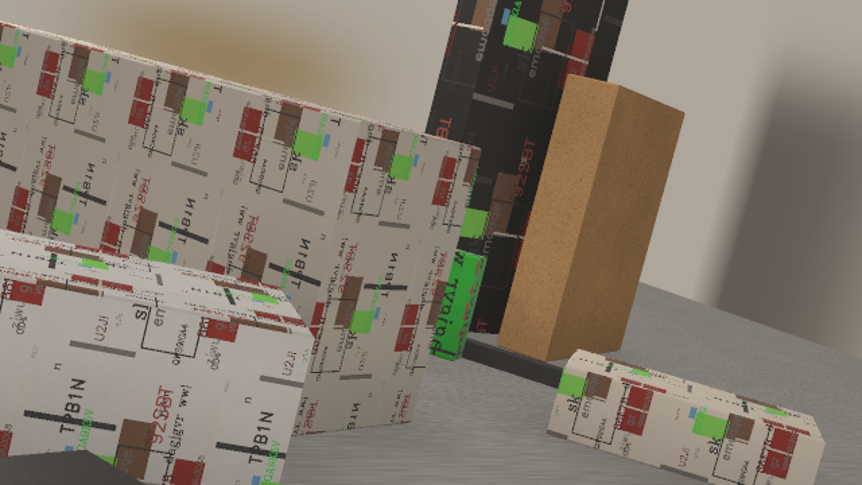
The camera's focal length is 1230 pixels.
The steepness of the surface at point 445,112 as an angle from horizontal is 90 degrees.
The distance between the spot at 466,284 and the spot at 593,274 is 0.121 metres.
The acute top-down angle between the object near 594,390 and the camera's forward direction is 79 degrees.
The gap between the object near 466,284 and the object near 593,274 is 0.067 metres.
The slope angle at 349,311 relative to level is 90 degrees.
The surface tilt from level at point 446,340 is 90 degrees.
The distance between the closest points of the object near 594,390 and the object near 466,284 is 0.072 metres.
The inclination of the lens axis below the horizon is 6 degrees.
